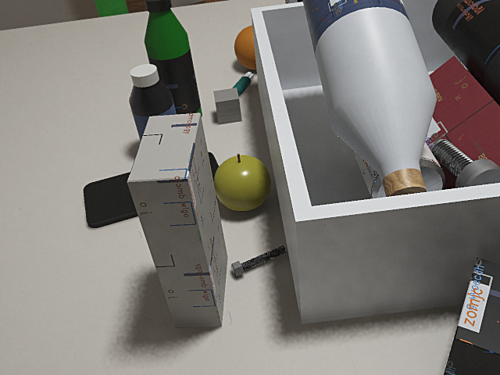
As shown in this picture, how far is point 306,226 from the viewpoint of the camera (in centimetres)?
34.5

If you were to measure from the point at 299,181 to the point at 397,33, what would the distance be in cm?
15.0

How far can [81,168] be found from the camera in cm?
62.1

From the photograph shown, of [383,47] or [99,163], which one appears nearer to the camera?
[383,47]

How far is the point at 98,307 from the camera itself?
0.453 meters

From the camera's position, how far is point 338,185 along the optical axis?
544mm

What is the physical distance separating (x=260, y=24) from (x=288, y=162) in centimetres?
27.7

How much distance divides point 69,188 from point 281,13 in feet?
1.125

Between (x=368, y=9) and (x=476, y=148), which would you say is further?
(x=476, y=148)

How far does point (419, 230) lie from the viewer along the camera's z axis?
1.170 feet

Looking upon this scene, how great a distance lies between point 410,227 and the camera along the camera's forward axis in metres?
0.354

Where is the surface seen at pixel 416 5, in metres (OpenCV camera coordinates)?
(0.215, -0.235, 0.649)

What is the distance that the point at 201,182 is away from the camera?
0.369 meters

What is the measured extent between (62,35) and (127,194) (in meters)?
0.548

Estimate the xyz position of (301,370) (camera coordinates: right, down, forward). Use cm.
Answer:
(4.0, 14.2, 38.7)

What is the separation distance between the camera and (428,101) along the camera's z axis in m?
0.394

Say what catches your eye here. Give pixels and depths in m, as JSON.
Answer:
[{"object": "block", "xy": [227, 105], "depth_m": 0.649}, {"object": "plug", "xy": [244, 83], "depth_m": 0.721}]

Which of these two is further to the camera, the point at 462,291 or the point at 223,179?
the point at 223,179
